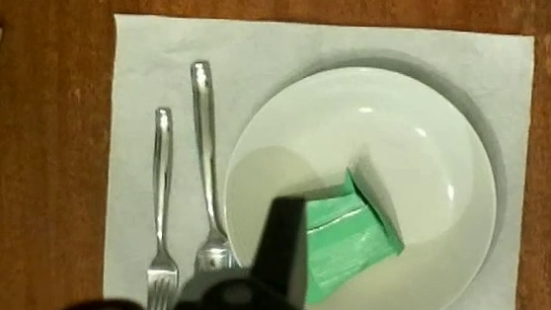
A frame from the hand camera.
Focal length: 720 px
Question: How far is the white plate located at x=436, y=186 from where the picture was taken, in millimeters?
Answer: 584

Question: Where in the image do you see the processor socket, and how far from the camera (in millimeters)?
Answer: Not in frame.

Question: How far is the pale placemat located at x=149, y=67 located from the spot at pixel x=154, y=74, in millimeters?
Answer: 7

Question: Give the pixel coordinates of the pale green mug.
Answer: No pale green mug in this image.

